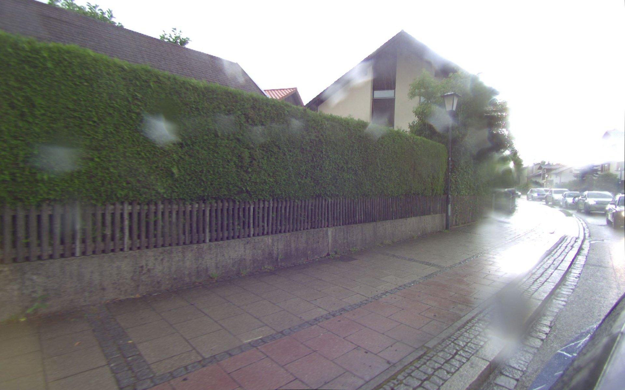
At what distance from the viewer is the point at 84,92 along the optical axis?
3.35 meters

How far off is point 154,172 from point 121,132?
54cm

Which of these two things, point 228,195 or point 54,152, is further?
point 228,195

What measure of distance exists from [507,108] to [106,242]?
1277 centimetres

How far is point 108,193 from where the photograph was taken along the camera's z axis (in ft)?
11.6

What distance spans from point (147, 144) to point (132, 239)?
3.55 ft

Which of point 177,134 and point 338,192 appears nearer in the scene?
point 177,134

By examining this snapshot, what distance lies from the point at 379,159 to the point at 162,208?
4.78m

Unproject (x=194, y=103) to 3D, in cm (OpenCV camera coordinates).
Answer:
(-147, -109, 418)

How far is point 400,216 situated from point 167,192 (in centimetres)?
581

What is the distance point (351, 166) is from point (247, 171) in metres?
2.51

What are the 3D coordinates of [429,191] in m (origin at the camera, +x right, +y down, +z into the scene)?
(3.46, 0.02, 9.21)

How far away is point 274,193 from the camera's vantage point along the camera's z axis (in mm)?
5158

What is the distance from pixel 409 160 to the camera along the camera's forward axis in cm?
811

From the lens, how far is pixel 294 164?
5404 millimetres

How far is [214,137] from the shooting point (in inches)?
172

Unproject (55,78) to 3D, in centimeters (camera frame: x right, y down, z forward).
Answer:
(-250, -107, 319)

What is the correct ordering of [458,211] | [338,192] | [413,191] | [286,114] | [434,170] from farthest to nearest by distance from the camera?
[458,211] > [434,170] > [413,191] > [338,192] > [286,114]

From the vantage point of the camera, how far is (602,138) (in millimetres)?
51427

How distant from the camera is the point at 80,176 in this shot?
3325 mm

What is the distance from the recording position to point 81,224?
3.40 metres

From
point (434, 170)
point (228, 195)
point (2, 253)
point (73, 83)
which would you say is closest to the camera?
point (2, 253)
